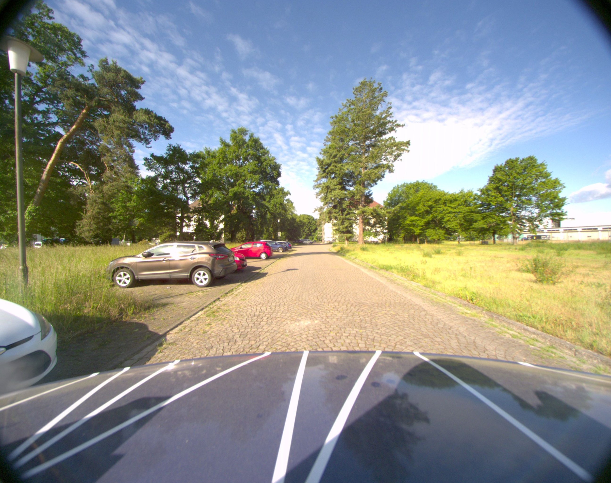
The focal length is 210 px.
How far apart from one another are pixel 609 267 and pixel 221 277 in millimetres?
17606

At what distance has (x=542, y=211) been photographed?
23.5 m

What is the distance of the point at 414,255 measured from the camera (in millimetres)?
19088

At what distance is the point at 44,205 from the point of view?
70.9 ft

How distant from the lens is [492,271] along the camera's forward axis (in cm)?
985

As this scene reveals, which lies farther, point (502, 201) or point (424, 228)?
point (424, 228)

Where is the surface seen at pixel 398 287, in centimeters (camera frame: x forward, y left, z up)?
(748, -321, -153)

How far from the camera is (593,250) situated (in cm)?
1779

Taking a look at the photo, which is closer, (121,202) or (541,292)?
(541,292)

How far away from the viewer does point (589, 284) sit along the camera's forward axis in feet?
23.0

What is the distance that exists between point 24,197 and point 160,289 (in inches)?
1066

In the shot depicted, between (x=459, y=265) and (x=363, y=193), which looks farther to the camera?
(x=363, y=193)

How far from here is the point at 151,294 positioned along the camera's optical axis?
7.03 metres

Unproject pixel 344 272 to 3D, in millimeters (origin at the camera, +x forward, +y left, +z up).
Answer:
(10848, -1900, -1426)

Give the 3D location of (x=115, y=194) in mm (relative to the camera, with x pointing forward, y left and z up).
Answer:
(23344, 20794, 5325)

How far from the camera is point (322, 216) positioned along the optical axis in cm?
4357

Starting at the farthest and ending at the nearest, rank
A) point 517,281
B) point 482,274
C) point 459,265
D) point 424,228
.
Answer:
point 424,228 → point 459,265 → point 482,274 → point 517,281

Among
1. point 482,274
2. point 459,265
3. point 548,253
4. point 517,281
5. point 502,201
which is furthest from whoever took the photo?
point 502,201

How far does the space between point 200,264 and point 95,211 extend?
2210 cm

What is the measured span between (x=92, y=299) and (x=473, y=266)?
52.5 feet

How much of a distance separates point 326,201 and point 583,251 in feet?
101

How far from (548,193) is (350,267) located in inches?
1089

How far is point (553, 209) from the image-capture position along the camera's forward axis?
76.9 ft
